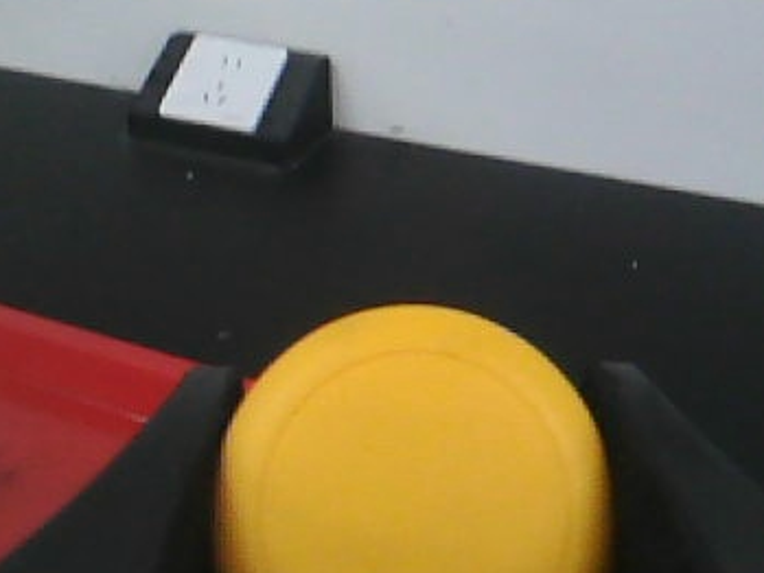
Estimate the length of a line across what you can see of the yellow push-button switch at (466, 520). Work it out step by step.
True size ≈ 3.7 cm
Edge pixels: (220, 520), (607, 520)
Size in the image = 607 - 220 = 387 px
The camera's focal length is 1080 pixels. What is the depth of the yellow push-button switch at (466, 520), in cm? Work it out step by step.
Depth = focal length · true size / size in the image = 1080 · 3.7 / 387 = 10.3 cm
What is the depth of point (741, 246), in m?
0.78
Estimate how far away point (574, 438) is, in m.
0.11
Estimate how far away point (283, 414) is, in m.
0.11
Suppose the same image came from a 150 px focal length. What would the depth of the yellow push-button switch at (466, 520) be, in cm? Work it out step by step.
Depth = focal length · true size / size in the image = 150 · 3.7 / 387 = 1.4 cm
